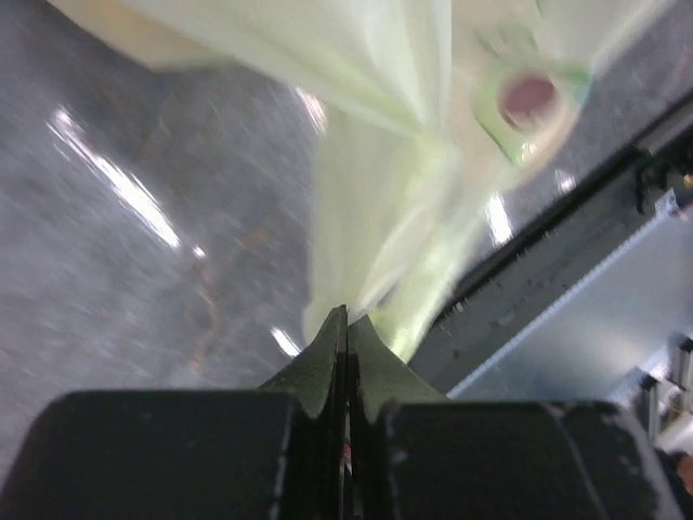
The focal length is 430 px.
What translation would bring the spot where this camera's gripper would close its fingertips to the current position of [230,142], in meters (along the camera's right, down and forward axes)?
(-0.081, -0.099, 0.136)

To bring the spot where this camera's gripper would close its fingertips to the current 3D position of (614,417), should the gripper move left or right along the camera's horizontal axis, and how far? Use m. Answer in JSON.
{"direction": "right", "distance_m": 0.022}

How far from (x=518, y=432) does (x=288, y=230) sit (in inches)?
12.23

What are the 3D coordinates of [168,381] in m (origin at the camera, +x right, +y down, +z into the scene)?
(-0.150, 0.098, 0.343)

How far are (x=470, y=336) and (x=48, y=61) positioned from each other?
450 millimetres

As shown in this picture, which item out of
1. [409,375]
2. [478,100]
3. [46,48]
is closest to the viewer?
[409,375]

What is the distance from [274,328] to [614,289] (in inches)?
20.01

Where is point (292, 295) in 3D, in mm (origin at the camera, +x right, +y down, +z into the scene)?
(-51, 29, 362)

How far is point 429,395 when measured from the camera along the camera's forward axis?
7.8 cm

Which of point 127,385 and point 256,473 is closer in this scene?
point 256,473

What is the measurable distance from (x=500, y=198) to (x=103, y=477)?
0.436m

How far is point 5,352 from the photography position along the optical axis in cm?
27.8

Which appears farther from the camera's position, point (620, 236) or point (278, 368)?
point (620, 236)

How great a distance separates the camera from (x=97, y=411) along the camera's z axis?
32 mm

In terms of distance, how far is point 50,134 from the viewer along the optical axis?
23.9cm

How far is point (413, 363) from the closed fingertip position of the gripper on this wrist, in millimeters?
344

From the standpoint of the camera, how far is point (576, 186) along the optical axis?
48.3cm

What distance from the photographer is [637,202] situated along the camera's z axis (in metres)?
0.536

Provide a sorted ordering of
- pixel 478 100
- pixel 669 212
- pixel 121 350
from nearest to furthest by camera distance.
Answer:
pixel 121 350 < pixel 478 100 < pixel 669 212

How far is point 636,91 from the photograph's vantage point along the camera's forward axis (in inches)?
17.77

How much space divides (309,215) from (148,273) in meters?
0.124

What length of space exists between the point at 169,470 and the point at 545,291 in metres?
0.559

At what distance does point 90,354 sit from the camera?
11.96 inches

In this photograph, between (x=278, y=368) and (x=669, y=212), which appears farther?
(x=669, y=212)

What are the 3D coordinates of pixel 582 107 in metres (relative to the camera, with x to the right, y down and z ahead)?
(0.231, -0.155, 0.424)

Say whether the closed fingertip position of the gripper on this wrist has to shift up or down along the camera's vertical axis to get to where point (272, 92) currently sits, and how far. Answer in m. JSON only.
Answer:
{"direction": "up", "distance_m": 0.132}

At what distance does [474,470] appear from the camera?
30mm
